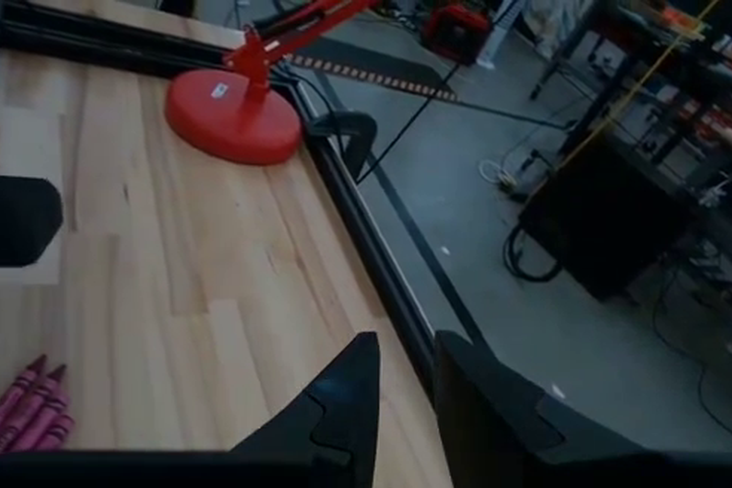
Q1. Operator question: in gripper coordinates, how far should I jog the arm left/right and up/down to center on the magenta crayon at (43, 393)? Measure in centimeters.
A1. Left by 18.9 cm and down by 10.4 cm.

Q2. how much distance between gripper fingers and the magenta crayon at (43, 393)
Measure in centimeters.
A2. Approx. 25.2 cm.

